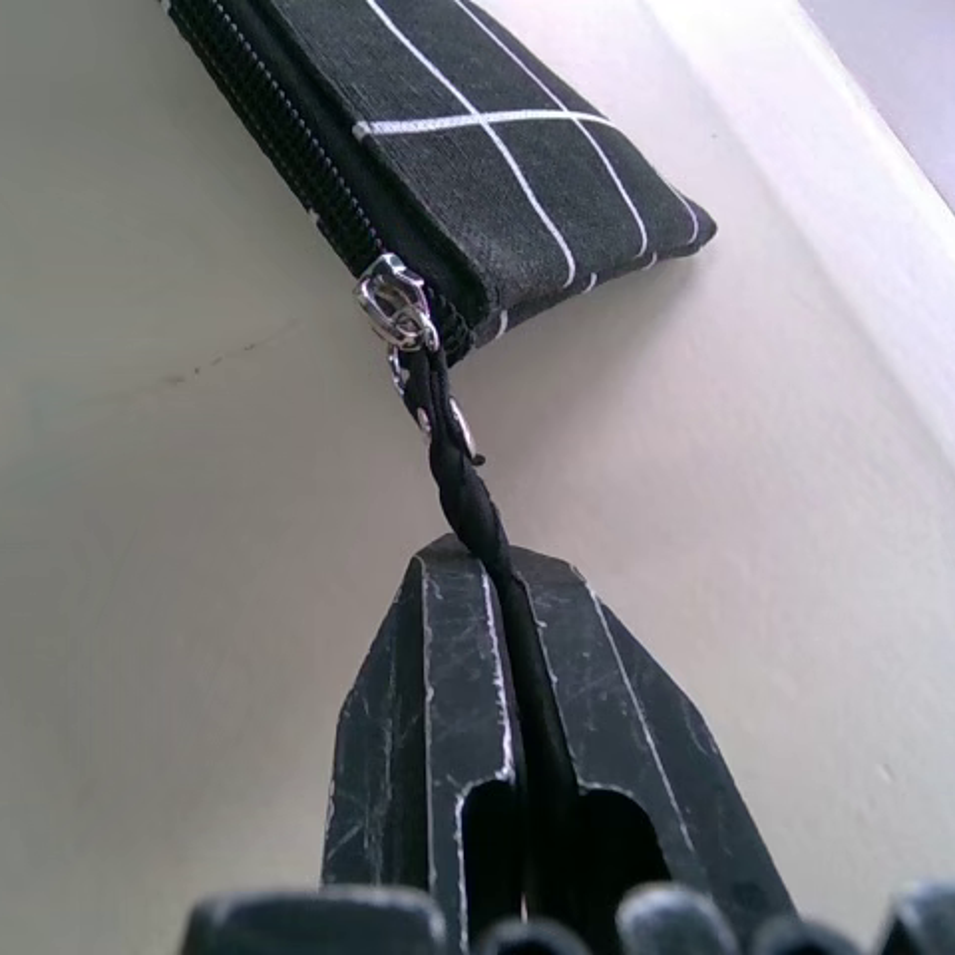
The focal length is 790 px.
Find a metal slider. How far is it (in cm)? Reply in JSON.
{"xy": [394, 307], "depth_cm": 10.0}
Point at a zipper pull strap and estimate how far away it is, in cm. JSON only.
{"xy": [460, 486], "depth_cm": 8.9}
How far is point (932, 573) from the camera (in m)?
0.152
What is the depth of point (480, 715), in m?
0.062
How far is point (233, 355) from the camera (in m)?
0.135
